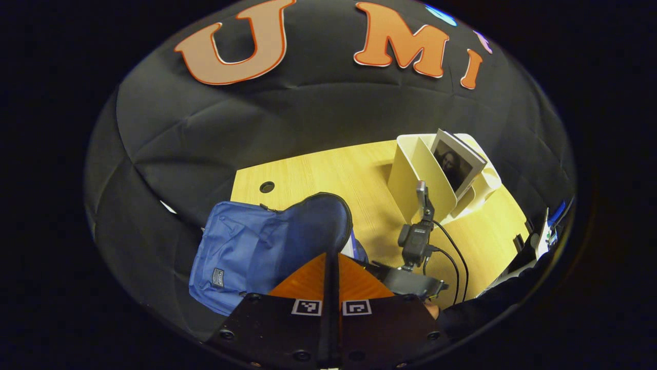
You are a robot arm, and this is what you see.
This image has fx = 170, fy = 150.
Need to know if the portrait-cover book located at (456, 164) is further from the camera than the spot at (228, 194).
Answer:
No.
What's the length of the vector from the cream bookshelf located at (415, 174) to the blue schoolbag located at (241, 251)? Roughly is fine.
Answer:
44 centimeters.
Give me the depth of the wooden table located at (328, 174). Roughly is fine.
Answer:
58 centimeters.
Could you estimate how far the blue schoolbag located at (241, 251) is from the camera? Roughly is fine.
Answer:
30 centimeters.
Which is farther away in this picture, the spot at (392, 253) or the spot at (368, 158)?
Answer:
The spot at (368, 158).
ok so the spot at (367, 122) and the spot at (247, 214), which one is further away from the camera in this shot
Answer:
The spot at (367, 122).
